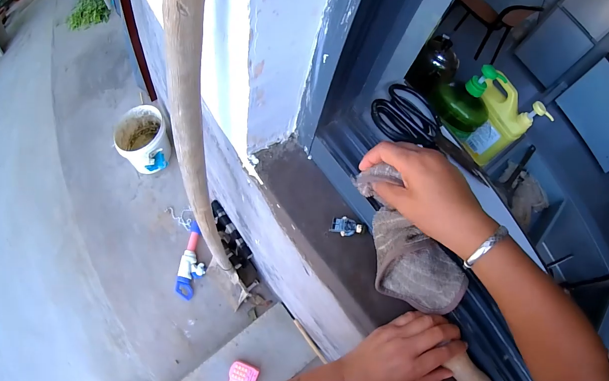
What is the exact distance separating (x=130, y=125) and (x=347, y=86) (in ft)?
4.782

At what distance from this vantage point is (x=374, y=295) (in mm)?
350

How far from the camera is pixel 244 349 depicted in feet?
3.472

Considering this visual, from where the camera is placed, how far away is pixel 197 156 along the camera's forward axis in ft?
1.231

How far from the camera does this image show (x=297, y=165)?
41.2 cm

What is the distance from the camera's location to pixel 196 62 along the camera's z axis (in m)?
0.254

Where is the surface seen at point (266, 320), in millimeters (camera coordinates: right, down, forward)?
(-163, 505, 1139)

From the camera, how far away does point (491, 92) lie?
0.533 metres

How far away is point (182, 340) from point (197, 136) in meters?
1.157

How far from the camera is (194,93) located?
0.938ft

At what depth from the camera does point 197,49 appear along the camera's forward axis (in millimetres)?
246

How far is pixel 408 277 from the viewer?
1.045ft

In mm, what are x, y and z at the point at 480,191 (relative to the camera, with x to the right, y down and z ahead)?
(254, -4, 396)

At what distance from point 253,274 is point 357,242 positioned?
3.476 ft

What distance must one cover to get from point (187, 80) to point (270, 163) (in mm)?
171

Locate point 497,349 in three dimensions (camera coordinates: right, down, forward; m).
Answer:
(0.241, 0.199, 0.296)
